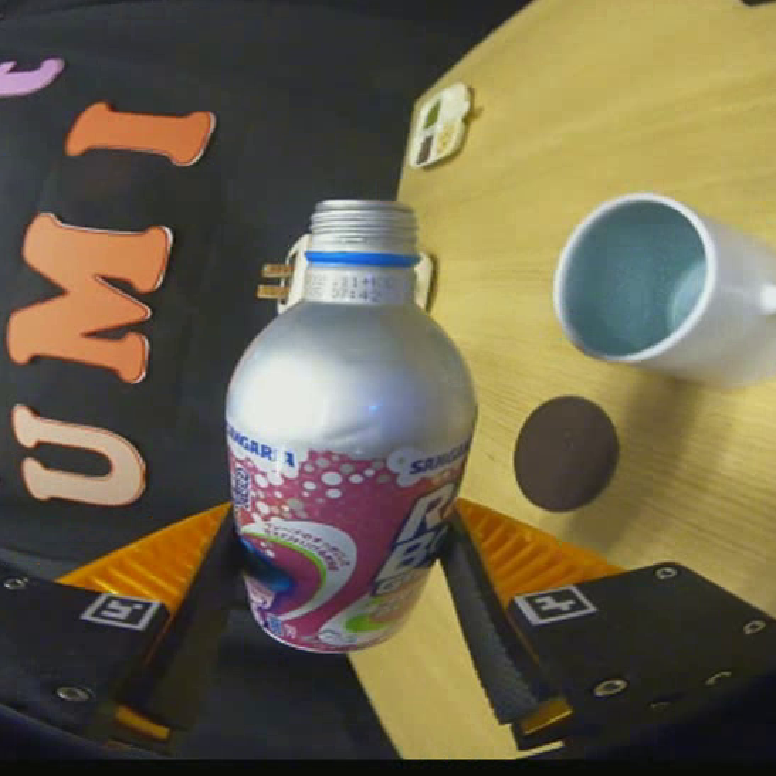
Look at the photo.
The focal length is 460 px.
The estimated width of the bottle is 2.3 in.
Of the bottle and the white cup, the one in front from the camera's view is the bottle.
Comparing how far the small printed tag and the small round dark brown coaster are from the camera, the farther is the small printed tag.
